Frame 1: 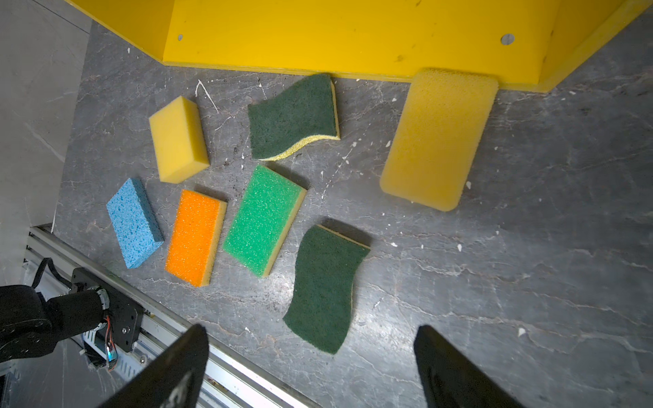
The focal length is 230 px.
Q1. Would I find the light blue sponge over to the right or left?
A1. left

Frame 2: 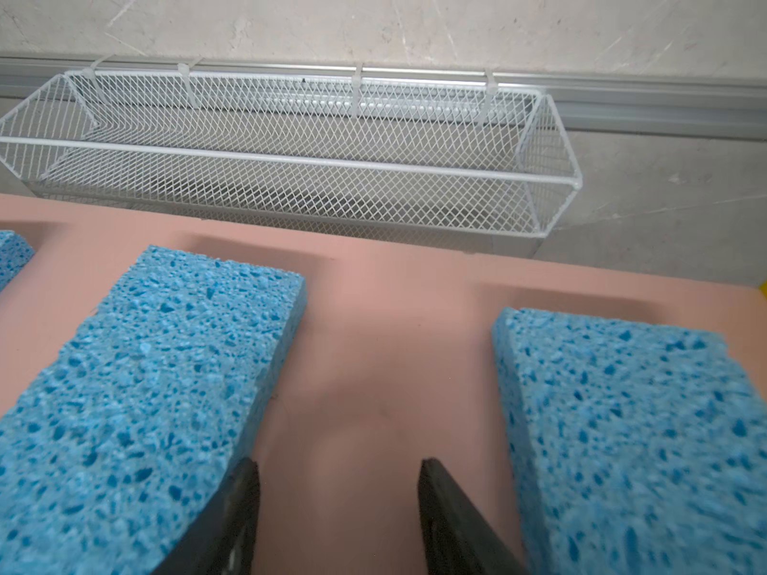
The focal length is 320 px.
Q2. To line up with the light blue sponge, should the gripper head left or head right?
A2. right

